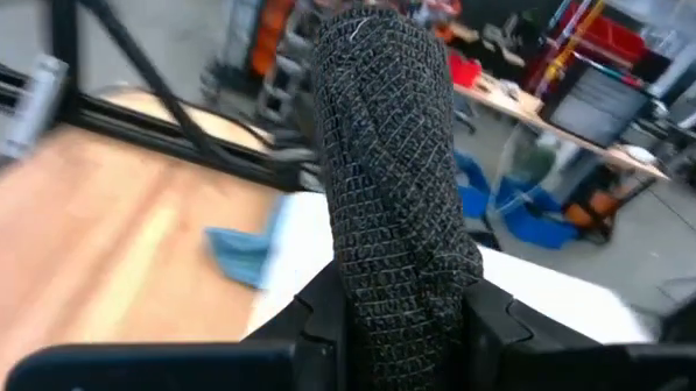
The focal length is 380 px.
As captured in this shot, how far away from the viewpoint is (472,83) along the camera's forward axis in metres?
2.265

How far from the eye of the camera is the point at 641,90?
6.762ft

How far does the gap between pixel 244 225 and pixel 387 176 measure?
524mm

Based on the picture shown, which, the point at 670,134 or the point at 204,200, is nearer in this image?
the point at 204,200

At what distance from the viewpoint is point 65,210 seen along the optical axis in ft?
1.583

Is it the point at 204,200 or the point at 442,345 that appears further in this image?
the point at 204,200

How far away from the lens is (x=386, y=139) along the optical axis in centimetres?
8.6

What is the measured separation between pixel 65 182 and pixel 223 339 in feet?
1.043

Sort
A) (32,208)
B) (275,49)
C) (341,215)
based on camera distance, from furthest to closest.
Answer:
1. (275,49)
2. (32,208)
3. (341,215)

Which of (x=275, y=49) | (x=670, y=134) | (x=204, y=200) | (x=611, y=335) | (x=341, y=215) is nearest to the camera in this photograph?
(x=341, y=215)

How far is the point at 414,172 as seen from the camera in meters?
0.085

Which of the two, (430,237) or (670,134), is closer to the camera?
(430,237)

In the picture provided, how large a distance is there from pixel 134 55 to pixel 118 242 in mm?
269

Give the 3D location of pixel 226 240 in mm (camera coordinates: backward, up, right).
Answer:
(-513, -61, -165)

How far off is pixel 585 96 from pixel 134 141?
7.705 feet

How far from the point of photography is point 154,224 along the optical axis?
516 mm

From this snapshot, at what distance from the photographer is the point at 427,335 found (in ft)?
0.251

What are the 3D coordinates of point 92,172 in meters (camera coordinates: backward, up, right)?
(-0.547, 0.033, -0.370)

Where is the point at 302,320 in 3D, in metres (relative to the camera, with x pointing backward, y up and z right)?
(-0.065, -0.022, -0.008)

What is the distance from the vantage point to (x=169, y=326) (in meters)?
0.414

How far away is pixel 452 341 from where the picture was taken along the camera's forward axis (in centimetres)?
7.4
